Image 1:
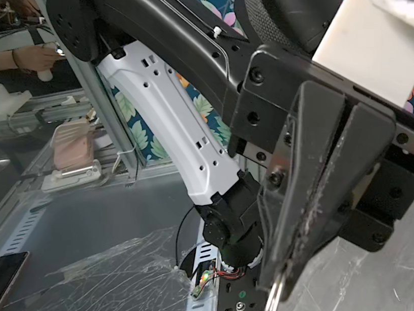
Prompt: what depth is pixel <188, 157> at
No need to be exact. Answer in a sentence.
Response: The camera sees pixel <188, 157> at a depth of 0.44 metres.

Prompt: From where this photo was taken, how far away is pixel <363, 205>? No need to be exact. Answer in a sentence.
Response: The z-distance from the camera to pixel <363, 205> is 0.17 metres.

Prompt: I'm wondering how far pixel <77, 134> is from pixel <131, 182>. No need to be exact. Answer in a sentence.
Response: Going straight from pixel <131, 182> to pixel <77, 134> covers 0.20 metres.

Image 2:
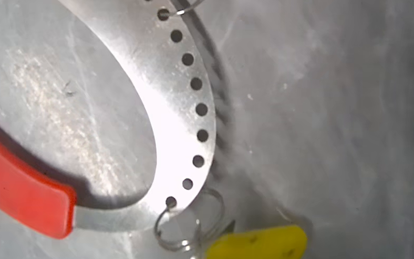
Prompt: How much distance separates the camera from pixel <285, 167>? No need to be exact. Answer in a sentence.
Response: The camera is separated from pixel <285, 167> by 0.13 metres.

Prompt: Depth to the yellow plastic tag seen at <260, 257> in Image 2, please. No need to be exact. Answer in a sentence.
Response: The distance between the lens and the yellow plastic tag seen at <260, 257> in Image 2 is 0.12 metres.

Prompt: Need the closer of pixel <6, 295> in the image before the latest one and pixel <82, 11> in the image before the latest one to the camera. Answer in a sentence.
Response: When pixel <6, 295> in the image before the latest one and pixel <82, 11> in the image before the latest one are compared by distance to the camera, the closer is pixel <82, 11> in the image before the latest one.

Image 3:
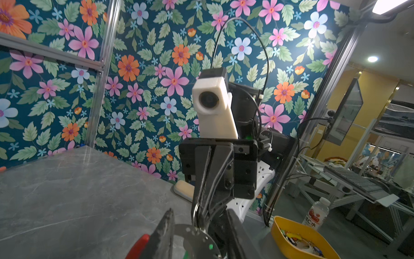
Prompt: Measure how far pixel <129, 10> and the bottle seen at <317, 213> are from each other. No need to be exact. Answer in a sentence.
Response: The Euclidean distance from pixel <129, 10> to the bottle seen at <317, 213> measures 1.28 metres.

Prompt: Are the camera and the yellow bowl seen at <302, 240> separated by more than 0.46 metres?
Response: Yes

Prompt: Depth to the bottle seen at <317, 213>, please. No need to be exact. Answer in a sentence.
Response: The estimated depth of the bottle seen at <317, 213> from the camera is 0.75 metres.

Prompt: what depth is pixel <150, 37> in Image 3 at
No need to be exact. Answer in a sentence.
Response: The photo places pixel <150, 37> in Image 3 at a depth of 0.71 metres.

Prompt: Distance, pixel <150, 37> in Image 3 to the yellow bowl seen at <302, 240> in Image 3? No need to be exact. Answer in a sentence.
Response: The estimated distance from the yellow bowl seen at <302, 240> in Image 3 to pixel <150, 37> in Image 3 is 1.11 metres.

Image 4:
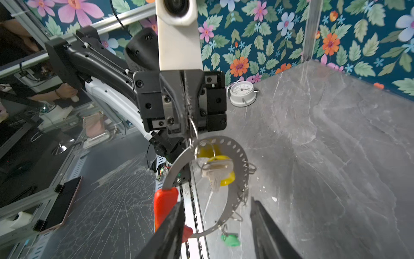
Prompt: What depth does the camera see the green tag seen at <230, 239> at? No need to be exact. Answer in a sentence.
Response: The camera depth at the green tag seen at <230, 239> is 0.31 metres.

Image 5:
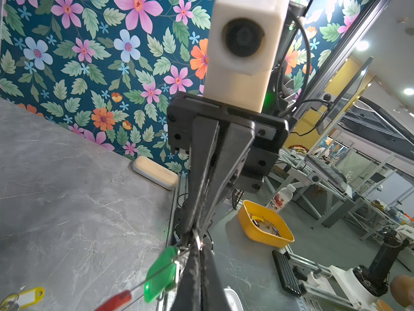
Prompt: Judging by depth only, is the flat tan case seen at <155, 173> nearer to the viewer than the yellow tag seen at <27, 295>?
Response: No

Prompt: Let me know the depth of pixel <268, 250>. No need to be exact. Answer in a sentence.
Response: The distance from the camera to pixel <268, 250> is 0.69 metres.

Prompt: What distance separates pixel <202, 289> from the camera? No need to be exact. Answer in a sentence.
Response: Pixel <202, 289> appears at a camera distance of 0.07 metres.

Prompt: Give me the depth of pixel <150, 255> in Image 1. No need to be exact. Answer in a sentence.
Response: The depth of pixel <150, 255> in Image 1 is 0.63 metres.

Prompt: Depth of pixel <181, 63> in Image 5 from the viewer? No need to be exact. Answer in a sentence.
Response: The camera is separated from pixel <181, 63> in Image 5 by 0.61 metres.

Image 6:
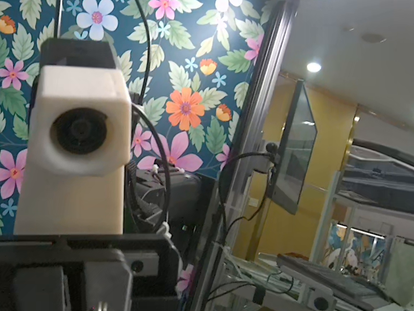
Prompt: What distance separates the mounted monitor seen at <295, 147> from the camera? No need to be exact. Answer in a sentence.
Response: The depth of the mounted monitor seen at <295, 147> is 0.79 metres.

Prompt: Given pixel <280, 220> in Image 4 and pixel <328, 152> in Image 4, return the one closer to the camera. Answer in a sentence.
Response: Checking pixel <280, 220> in Image 4 against pixel <328, 152> in Image 4, the one with less depth is pixel <280, 220> in Image 4.

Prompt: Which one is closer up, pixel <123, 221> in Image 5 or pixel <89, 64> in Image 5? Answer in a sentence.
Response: Between pixel <123, 221> in Image 5 and pixel <89, 64> in Image 5, the one closer to the camera is pixel <123, 221> in Image 5.

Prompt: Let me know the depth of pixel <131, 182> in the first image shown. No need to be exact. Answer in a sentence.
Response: The photo places pixel <131, 182> in the first image shown at a depth of 0.82 metres.

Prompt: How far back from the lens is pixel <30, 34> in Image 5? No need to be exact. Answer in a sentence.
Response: The estimated depth of pixel <30, 34> in Image 5 from the camera is 0.55 metres.

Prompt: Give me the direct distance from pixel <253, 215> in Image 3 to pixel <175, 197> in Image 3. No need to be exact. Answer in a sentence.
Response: A straight line from pixel <253, 215> in Image 3 to pixel <175, 197> in Image 3 would be 0.39 metres long.

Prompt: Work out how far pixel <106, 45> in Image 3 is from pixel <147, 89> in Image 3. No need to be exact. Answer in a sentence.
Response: The distance of pixel <106, 45> in Image 3 from pixel <147, 89> in Image 3 is about 0.27 metres.

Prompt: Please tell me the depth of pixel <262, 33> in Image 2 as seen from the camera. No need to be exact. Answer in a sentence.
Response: Along the camera's viewing axis, pixel <262, 33> in Image 2 is 0.13 metres out.

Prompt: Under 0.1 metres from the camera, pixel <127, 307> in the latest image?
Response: No

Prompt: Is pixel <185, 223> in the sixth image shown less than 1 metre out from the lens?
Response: Yes

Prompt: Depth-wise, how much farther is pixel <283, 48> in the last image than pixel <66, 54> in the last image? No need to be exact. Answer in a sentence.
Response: Along the optical axis, pixel <283, 48> in the last image is offset behind pixel <66, 54> in the last image by 0.75 metres.

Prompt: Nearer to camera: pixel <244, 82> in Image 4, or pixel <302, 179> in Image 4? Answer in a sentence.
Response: When pixel <244, 82> in Image 4 and pixel <302, 179> in Image 4 are compared by distance to the camera, the closer is pixel <302, 179> in Image 4.

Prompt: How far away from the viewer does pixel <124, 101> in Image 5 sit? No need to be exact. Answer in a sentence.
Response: Pixel <124, 101> in Image 5 appears at a camera distance of 0.65 metres.

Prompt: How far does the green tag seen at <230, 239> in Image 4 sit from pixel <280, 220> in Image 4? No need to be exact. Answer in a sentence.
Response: The segment joining pixel <280, 220> in Image 4 and the green tag seen at <230, 239> in Image 4 has a length of 0.12 metres.

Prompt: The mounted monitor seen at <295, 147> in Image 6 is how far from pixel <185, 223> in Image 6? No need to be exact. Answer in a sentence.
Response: The estimated distance from the mounted monitor seen at <295, 147> in Image 6 to pixel <185, 223> in Image 6 is 0.35 metres.

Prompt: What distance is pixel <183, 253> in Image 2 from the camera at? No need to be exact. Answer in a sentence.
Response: Pixel <183, 253> in Image 2 sits 0.13 metres from the camera.

